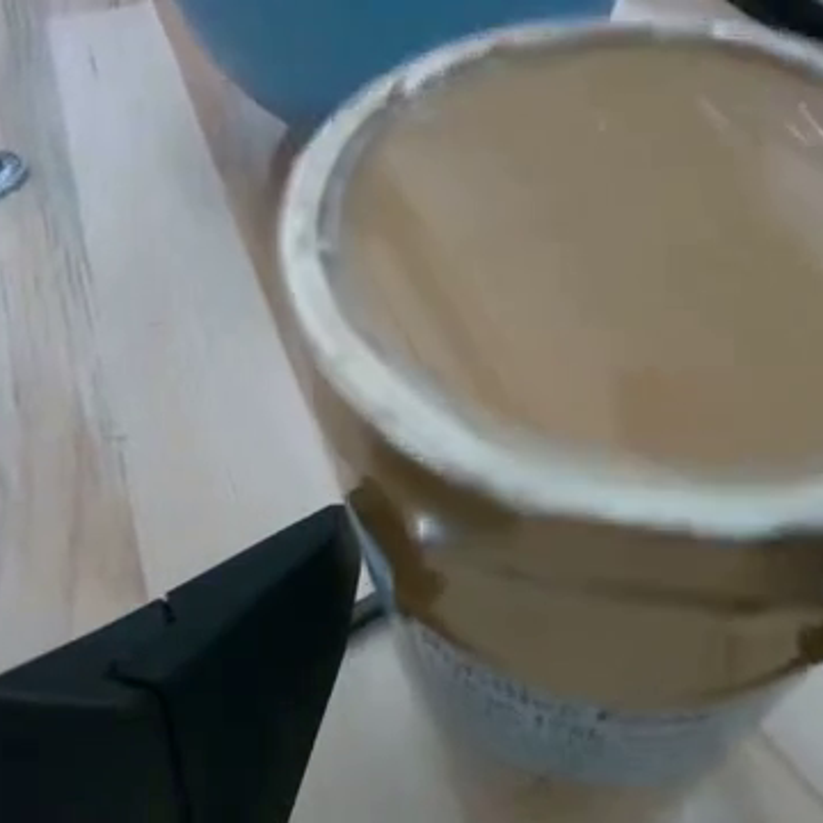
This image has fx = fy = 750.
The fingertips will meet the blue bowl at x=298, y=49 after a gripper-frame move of 0.066 meters left, 0.077 meters up and 0.114 meters forward.
